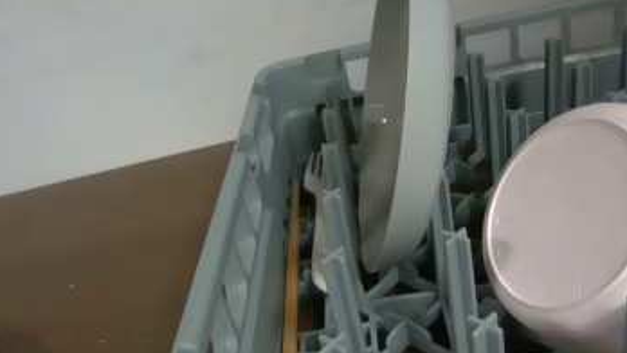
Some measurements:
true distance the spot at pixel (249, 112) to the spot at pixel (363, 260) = 13.5 centimetres.
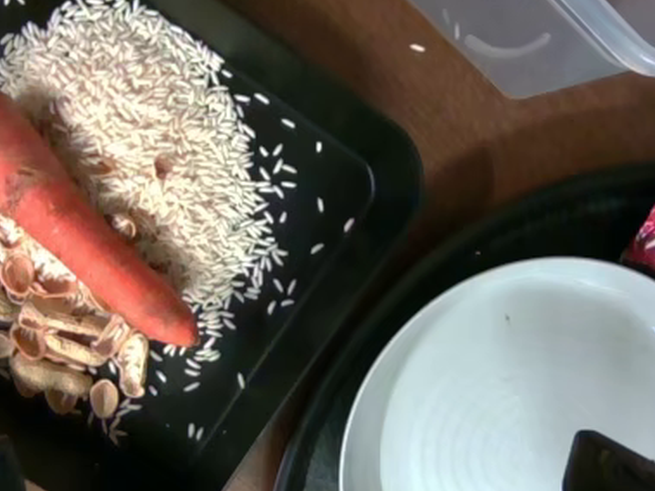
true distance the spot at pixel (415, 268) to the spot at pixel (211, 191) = 9.3 centimetres.
